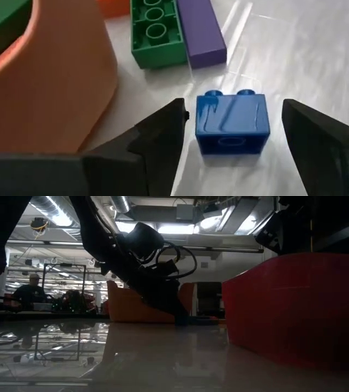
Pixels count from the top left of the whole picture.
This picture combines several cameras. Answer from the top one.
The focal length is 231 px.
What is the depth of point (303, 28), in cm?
17.1
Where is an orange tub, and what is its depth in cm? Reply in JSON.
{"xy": [41, 61], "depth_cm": 7.8}
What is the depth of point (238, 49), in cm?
16.3
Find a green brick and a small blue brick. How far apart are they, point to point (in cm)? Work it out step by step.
Green brick: pixel (155, 23), depth: about 15.4 cm
Small blue brick: pixel (231, 122), depth: about 10.4 cm
Offset in the image plane: about 7.1 cm
Depth offset = 15.4 - 10.4 = 5.0 cm
Straight-line distance = sqrt(offset in the image plane^2 + depth offset^2) = sqrt(7.1^2 + 5.0^2) = 8.7 cm
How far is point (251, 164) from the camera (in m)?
0.12
